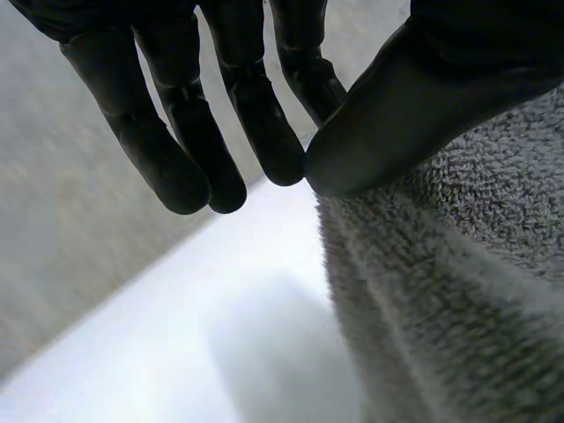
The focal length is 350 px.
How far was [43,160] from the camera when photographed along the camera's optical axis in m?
0.479

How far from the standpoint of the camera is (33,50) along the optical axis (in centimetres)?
45.0

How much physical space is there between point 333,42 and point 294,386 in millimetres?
606

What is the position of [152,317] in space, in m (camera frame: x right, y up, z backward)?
(-0.159, -0.127, -0.423)

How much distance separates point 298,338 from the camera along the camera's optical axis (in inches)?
10.82

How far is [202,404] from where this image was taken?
0.887 ft

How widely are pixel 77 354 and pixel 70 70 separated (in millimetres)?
382

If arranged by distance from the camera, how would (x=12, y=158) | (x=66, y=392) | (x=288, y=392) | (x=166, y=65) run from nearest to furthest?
1. (x=166, y=65)
2. (x=288, y=392)
3. (x=66, y=392)
4. (x=12, y=158)

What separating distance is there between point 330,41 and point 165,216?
438 millimetres

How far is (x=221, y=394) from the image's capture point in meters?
0.269

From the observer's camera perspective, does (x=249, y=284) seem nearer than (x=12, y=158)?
Yes

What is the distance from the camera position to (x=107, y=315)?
49.4 centimetres

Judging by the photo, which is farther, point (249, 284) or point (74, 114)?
point (74, 114)

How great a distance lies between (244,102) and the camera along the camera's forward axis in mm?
146

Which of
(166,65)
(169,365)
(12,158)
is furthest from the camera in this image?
(12,158)

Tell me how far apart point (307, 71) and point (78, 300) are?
0.545 meters

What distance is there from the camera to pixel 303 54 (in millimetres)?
144

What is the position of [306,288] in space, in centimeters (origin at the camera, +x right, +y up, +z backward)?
(2.2, -6.9, -32.1)

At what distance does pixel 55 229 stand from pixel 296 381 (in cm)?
43.9

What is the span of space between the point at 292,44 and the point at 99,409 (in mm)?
370

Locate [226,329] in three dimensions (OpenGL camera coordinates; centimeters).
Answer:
(-5.4, -11.0, -33.2)

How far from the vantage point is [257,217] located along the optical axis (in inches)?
20.12

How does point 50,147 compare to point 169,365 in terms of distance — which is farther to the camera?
point 50,147
